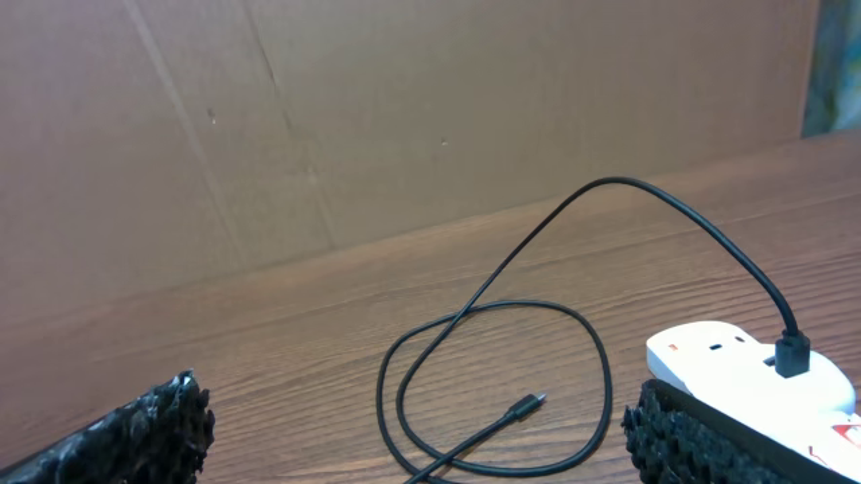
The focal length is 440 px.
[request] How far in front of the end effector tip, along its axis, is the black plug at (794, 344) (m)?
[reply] 0.097 meters
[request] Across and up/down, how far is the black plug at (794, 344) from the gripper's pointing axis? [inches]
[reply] Right 6.9 inches and down 2.4 inches
